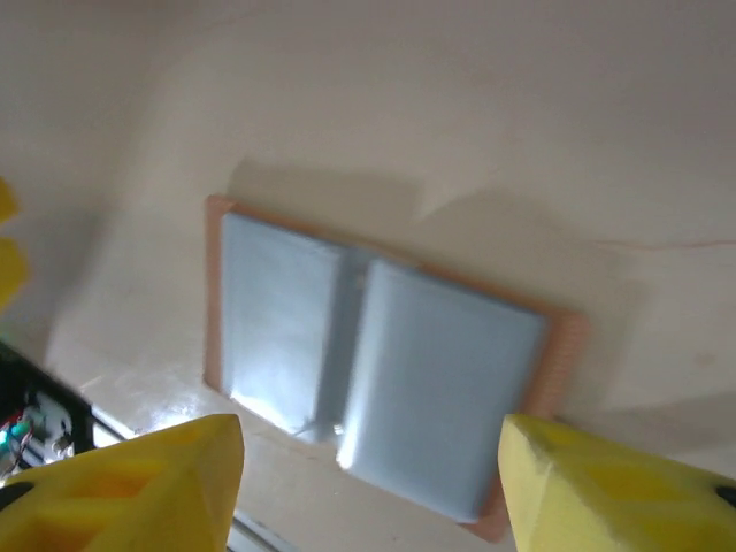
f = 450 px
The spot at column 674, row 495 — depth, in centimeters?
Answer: 6.3 centimeters
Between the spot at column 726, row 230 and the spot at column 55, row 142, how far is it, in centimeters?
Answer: 30.5 centimeters
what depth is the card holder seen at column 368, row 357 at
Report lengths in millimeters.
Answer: 175 millimeters
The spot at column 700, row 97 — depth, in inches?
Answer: 4.5 inches
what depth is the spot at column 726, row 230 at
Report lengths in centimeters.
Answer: 11.9 centimeters
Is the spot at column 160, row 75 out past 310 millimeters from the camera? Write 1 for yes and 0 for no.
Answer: 0
